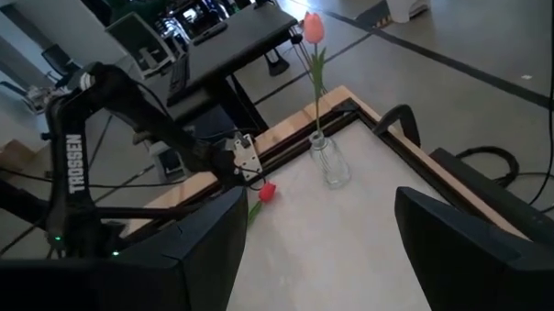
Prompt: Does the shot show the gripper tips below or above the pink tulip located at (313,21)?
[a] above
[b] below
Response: [b]

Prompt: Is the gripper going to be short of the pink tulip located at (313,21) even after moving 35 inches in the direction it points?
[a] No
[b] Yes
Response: [a]

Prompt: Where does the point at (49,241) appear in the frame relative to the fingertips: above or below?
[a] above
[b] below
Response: [b]

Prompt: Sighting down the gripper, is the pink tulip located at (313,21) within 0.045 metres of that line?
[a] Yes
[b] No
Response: [b]

